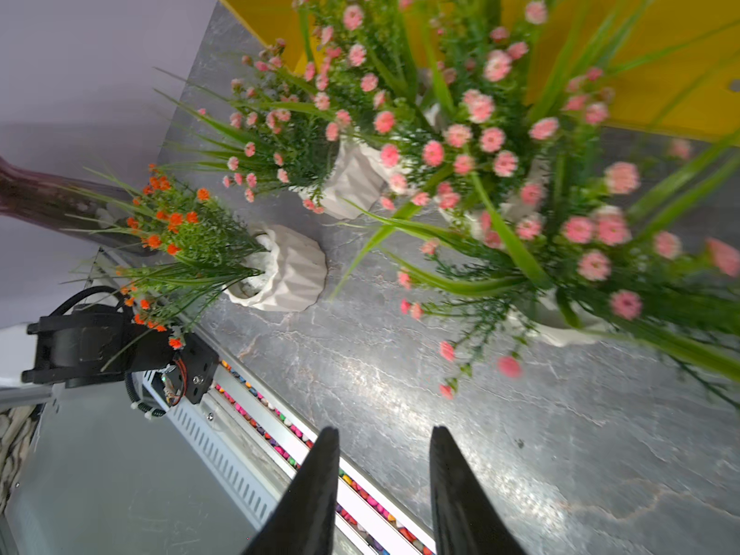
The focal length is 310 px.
**Question:** What's the 3D distance point column 724, row 366 to point column 97, row 229? [centimetres]
**Answer:** Around 63.8 centimeters, point to point.

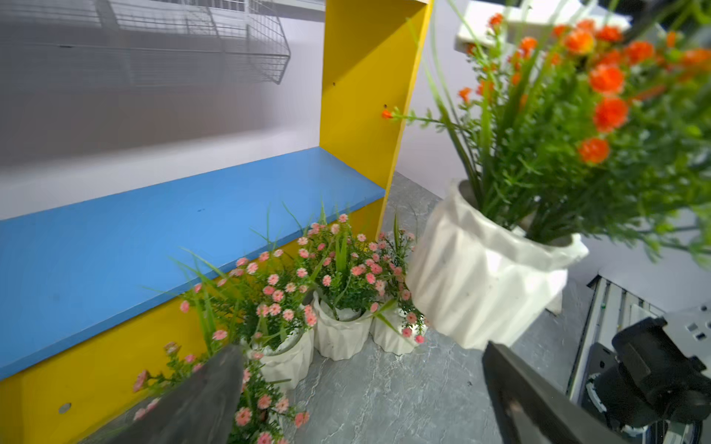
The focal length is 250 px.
**Question:** What's the 3D distance point column 266, row 199 to point column 212, row 177? [centimetres]
**Answer:** Around 10.6 centimeters, point to point.

